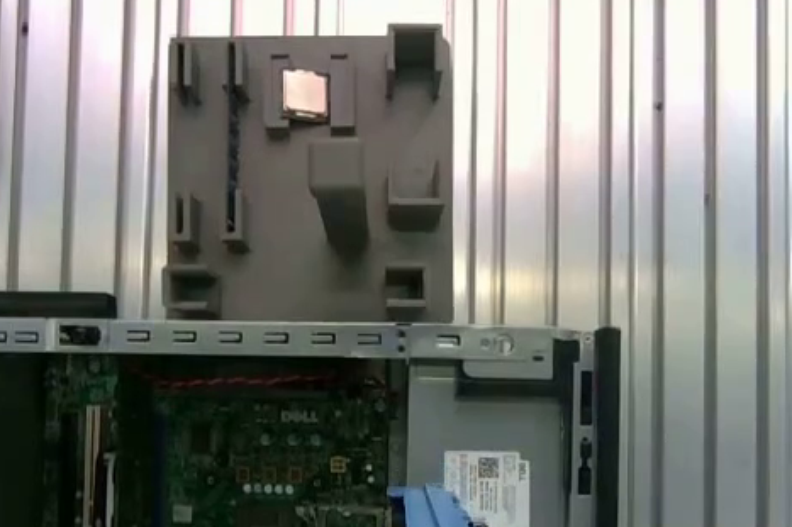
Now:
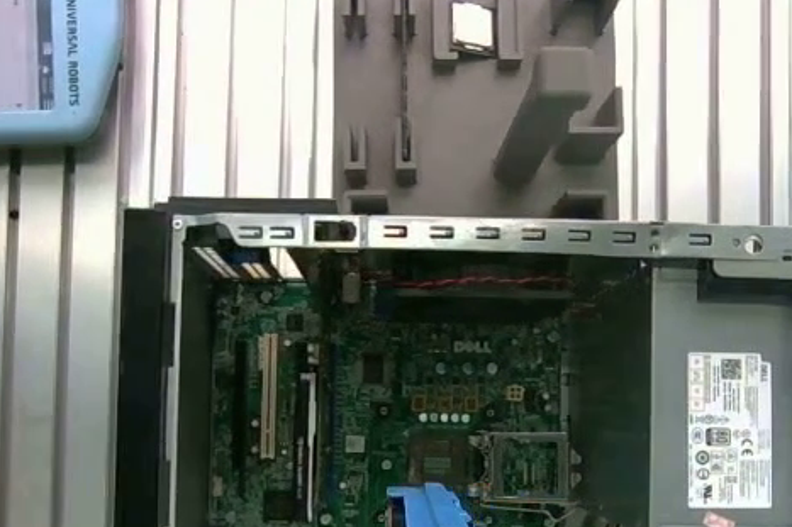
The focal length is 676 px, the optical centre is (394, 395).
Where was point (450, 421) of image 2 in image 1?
[274, 492]
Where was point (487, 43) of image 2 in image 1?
[320, 109]
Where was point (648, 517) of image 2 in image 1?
out of view
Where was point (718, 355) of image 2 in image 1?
[475, 454]
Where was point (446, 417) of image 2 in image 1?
[270, 488]
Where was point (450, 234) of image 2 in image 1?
[192, 338]
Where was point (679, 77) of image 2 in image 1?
[519, 139]
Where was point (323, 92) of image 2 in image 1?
[159, 158]
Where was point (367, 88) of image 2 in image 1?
[200, 156]
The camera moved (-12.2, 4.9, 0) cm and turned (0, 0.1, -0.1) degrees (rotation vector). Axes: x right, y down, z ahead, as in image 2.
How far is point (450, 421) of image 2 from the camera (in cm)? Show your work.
In image 1: (274, 492)
Lens distortion: small
With the camera's turn undone = (274, 492) rotated by (0, -0.1, 0.1) degrees = (273, 492)
Disparity in x = 273 - 450 = -177 px
Pixels from centre = 273 - 394 = -121 px
Depth = (focal length · move right - pixels from centre · move ahead) / disparity = (676 · (-12.2) - (-121) · 0) / (-177) = (-8247.2 - 0) / (-177) = -8247.2 / (-177) = 46.6 cm
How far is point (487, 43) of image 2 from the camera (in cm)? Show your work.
In image 1: (320, 109)
Lens distortion: small
With the camera's turn undone = (320, 109) rotated by (0, -0.1, 0.1) degrees = (319, 109)
Disparity in x = 319 - 487 = -168 px
Pixels from centre = 319 - 394 = -75 px
Depth = (focal length · move right - pixels from centre · move ahead) / disparity = (676 · (-12.2) - (-75) · 0) / (-168) = (-8247.2 - 0) / (-168) = -8247.2 / (-168) = 49.1 cm
